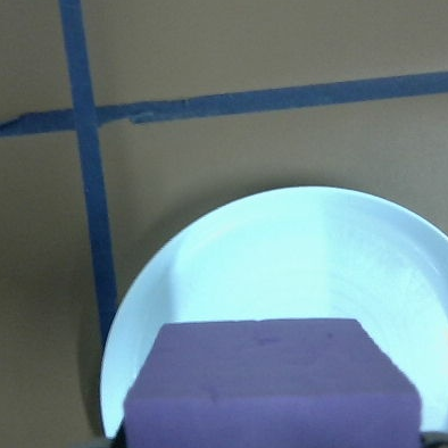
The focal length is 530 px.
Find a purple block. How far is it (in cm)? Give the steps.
Pixel: (291, 400)
Opposite edges: (125, 402), (420, 402)
Apparent size = 420 - 125 = 295 px
True size ~ 6.3 cm
Depth = focal length * true size / apparent size = 530 * 6.3 / 295 = 11.3 cm
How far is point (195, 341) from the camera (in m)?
0.147
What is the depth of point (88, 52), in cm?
24.5
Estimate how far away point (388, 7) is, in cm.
24.8
